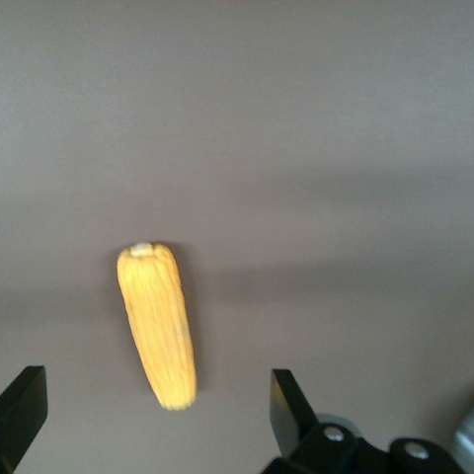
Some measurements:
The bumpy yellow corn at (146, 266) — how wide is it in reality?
0.047 m
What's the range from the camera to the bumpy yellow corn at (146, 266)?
0.308 m
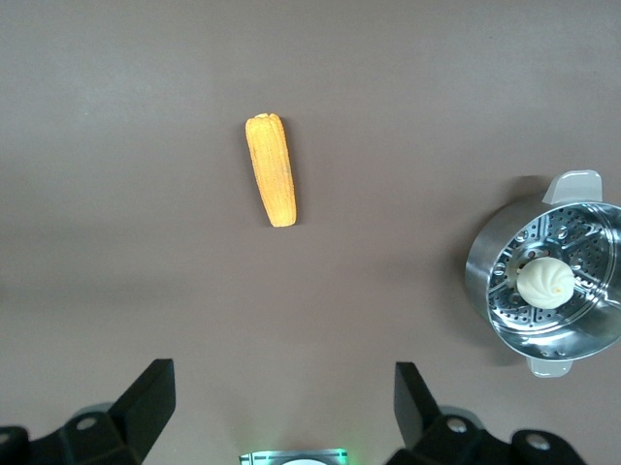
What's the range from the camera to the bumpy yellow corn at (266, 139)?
0.489 m
